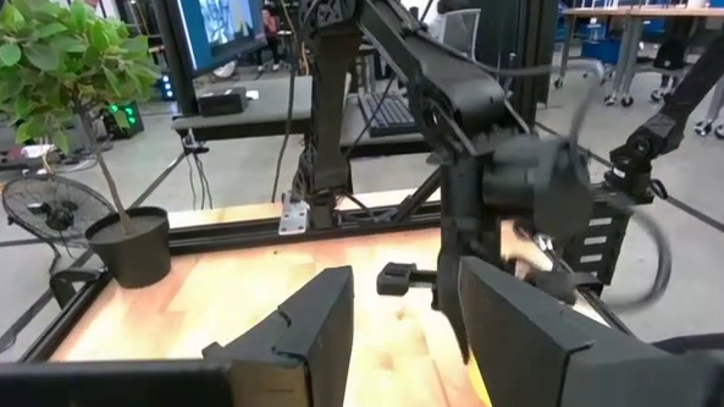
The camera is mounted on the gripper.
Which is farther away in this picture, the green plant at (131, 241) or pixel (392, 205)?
Looks like pixel (392, 205).
